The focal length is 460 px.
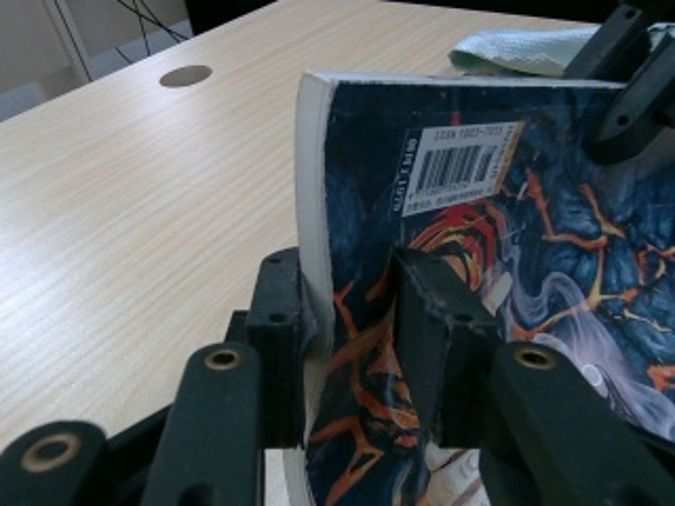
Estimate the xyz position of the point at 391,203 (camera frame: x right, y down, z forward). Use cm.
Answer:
(1.1, -1.0, 9.3)

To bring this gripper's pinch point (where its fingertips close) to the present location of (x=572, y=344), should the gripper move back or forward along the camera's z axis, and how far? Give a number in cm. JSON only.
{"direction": "forward", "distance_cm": 5.4}

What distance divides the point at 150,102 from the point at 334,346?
36.5 cm

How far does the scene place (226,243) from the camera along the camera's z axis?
9.55 inches

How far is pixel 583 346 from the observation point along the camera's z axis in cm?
16.8

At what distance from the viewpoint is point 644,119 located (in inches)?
5.90

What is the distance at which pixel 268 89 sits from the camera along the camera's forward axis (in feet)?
1.249

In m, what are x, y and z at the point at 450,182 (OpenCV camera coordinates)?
(0.025, -0.016, 0.104)

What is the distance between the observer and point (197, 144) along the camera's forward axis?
32.4 centimetres

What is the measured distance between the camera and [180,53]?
0.465 metres

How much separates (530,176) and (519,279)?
0.036 meters

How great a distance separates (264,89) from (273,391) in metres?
0.350

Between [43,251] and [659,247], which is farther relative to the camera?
[43,251]

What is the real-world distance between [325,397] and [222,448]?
41 mm

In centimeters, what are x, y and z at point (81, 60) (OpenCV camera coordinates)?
(-64.9, -48.9, 112.0)

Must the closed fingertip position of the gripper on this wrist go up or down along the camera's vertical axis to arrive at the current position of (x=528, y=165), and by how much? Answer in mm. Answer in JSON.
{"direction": "up", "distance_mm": 32}

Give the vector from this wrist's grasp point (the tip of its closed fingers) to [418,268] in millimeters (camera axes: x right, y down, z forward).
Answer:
(12, -4, -23)

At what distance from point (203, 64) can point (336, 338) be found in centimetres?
42.1

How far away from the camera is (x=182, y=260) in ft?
0.771

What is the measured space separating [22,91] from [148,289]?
1158mm

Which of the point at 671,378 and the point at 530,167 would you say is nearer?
the point at 530,167

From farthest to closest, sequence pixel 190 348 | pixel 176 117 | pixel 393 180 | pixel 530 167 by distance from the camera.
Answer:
pixel 176 117, pixel 190 348, pixel 530 167, pixel 393 180

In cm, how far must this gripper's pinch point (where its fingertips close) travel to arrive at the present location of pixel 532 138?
6.4

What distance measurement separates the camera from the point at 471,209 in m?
0.118

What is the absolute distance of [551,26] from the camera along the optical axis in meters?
0.430

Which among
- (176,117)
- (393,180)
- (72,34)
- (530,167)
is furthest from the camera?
(72,34)
